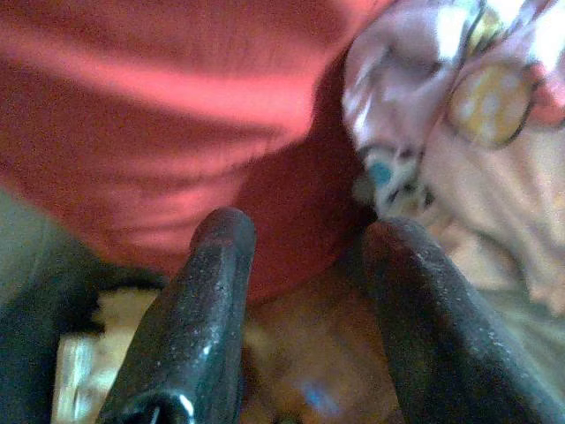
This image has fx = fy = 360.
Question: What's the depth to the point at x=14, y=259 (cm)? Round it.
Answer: 44 cm.

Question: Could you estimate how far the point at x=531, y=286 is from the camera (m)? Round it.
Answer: 0.30 m.

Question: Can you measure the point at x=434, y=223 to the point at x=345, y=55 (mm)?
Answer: 181 mm.

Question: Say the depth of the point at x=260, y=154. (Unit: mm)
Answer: 310 mm.

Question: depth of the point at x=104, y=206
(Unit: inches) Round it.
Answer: 10 in.

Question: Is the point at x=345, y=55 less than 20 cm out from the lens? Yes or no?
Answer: No.

